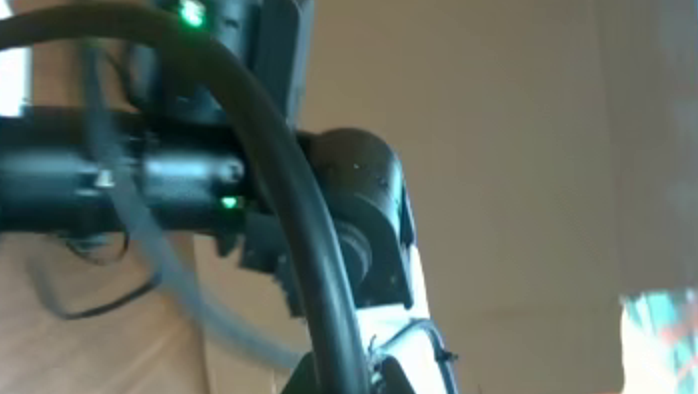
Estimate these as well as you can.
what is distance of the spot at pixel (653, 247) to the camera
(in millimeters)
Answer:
931 millimeters.
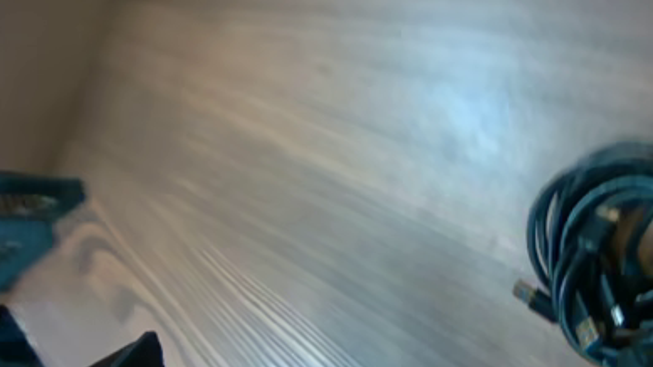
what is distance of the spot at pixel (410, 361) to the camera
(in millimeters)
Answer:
392 millimeters.
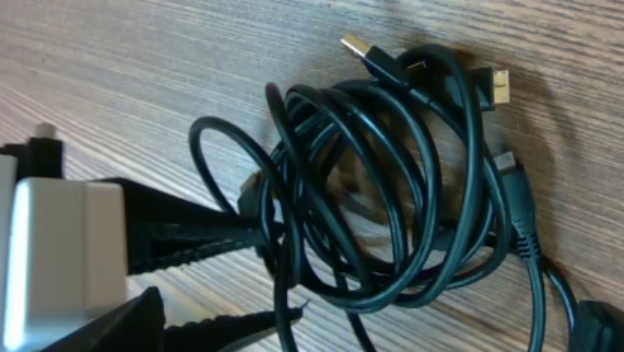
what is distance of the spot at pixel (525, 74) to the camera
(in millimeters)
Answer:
172 millimeters.
